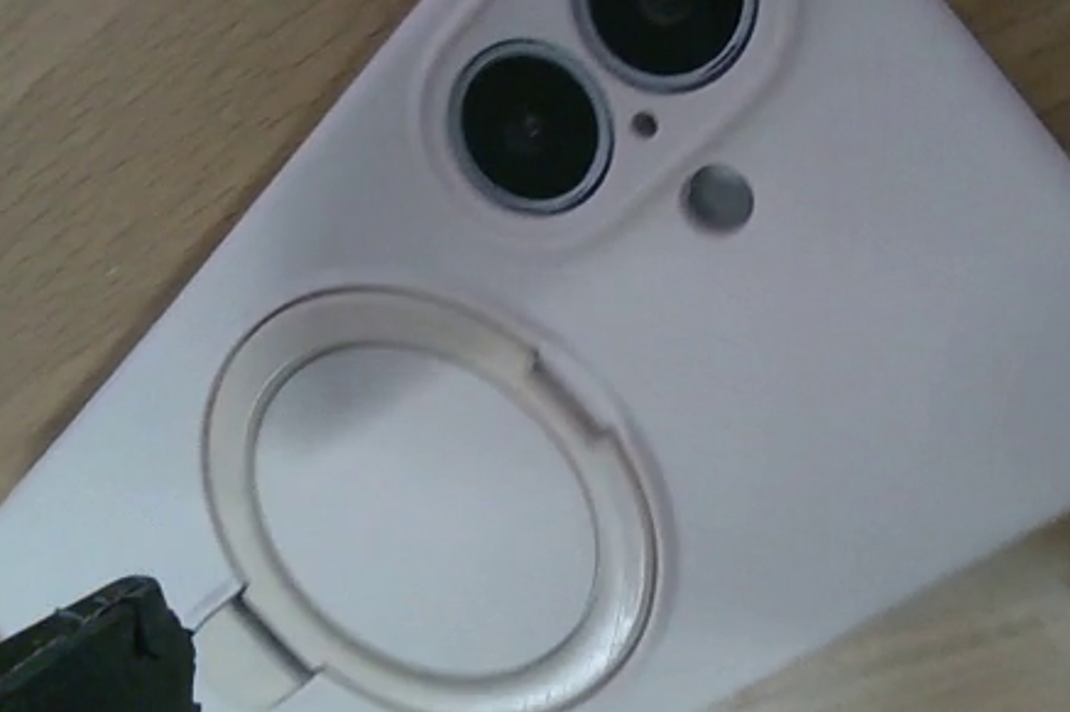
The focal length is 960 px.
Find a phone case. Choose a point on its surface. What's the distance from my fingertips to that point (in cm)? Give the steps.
Where the fingertips would meet: at (642, 626), depth ≈ 9.6 cm
Phone case: at (713, 446), depth ≈ 9.6 cm
Ahead = object depth − fingertip depth = 9.6 − 9.6 = 0.0 cm
Right of the fingertips ≈ 0.7 cm
Down from the fingertips ≈ -1.8 cm
Distance = √(ahead² + right² + down²) = √(0.0² + 0.7² + (-1.8)²) = 1.9 cm
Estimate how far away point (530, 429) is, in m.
0.101
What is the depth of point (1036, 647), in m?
0.106
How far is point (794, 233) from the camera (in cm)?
8.6
